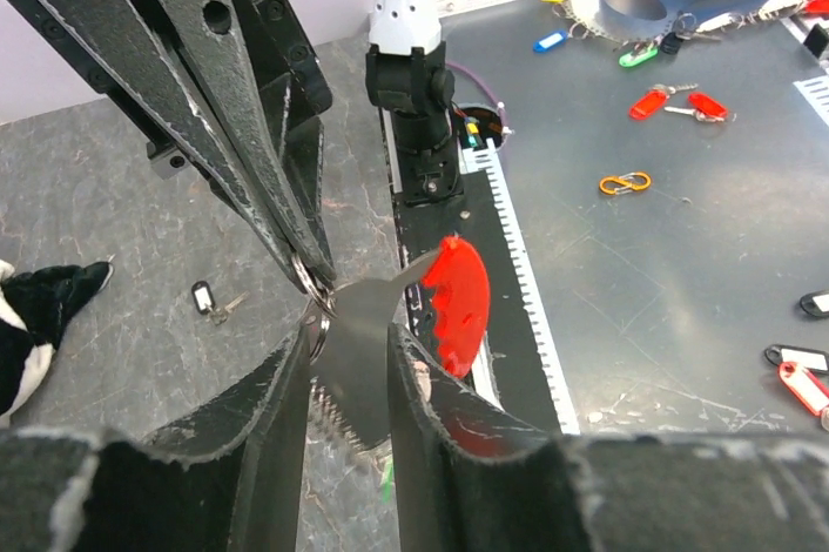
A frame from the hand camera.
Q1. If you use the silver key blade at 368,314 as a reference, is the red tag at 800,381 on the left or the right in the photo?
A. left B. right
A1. B. right

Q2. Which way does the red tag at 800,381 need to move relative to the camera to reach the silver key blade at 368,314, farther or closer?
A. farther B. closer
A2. B. closer

